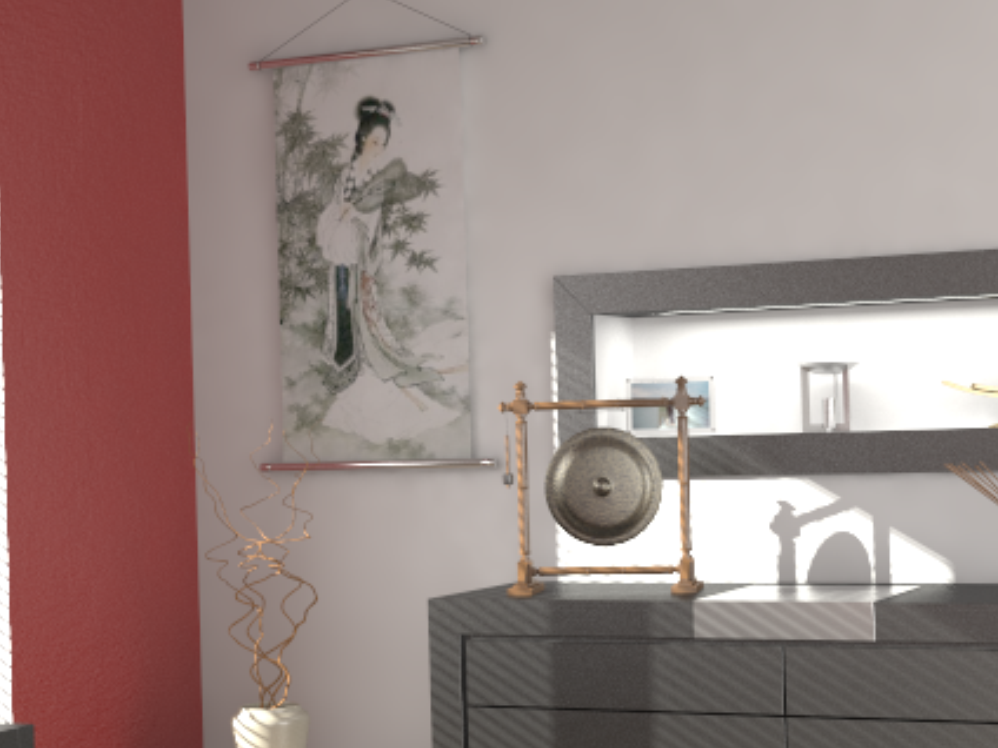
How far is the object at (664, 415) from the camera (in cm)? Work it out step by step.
Endpoints: (631, 412), (712, 412)
Real span ≈ 20.3 cm
Span in pixels = 712 - 631 = 81 px
Focal length ≈ 2090 px
Depth = focal length · real span / span in pixels = 2090 · 20.3 / 81 = 523.8 cm
